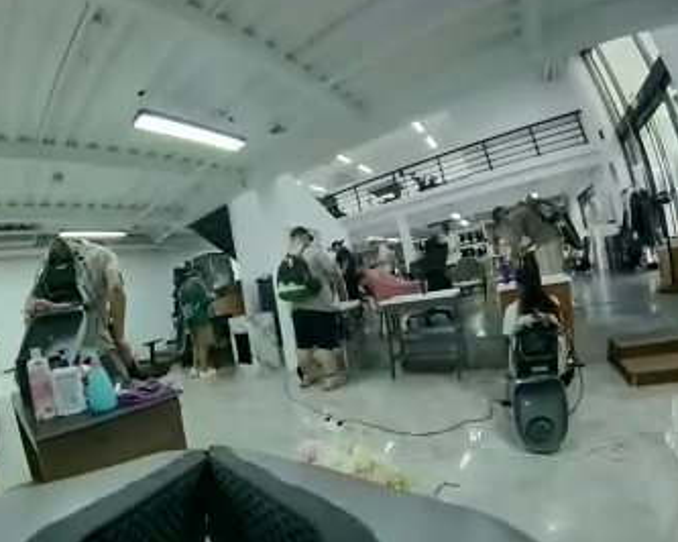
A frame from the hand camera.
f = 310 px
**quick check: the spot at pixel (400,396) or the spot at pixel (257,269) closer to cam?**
the spot at pixel (400,396)

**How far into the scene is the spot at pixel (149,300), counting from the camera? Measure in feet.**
14 feet

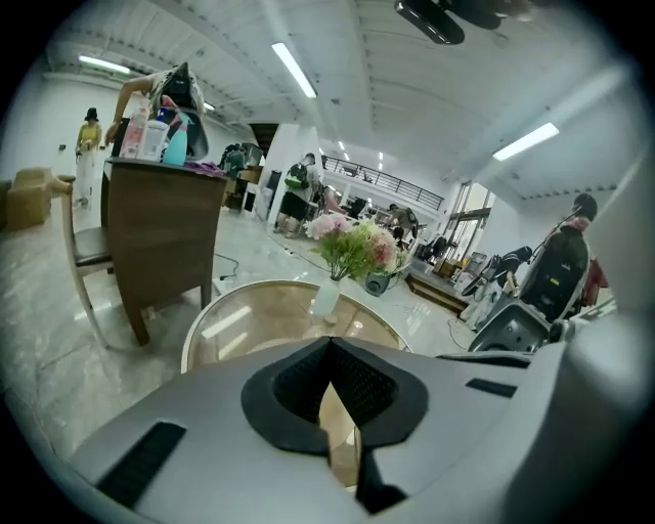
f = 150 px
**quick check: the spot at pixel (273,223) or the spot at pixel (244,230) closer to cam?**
the spot at pixel (244,230)

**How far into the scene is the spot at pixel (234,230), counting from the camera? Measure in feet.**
7 feet

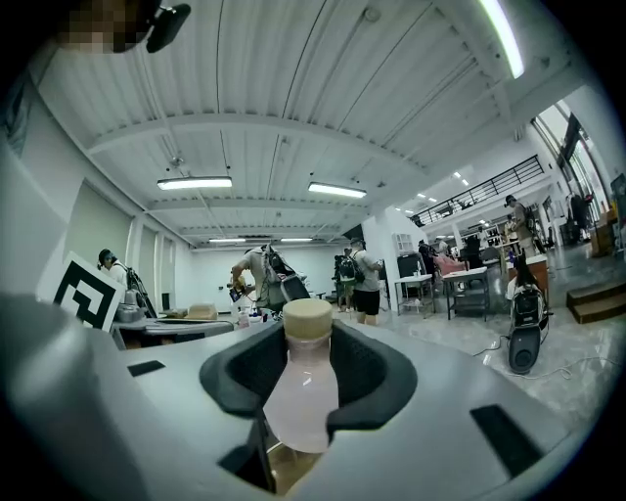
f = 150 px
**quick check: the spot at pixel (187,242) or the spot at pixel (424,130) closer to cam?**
the spot at pixel (424,130)

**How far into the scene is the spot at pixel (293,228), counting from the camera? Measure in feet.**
16 feet

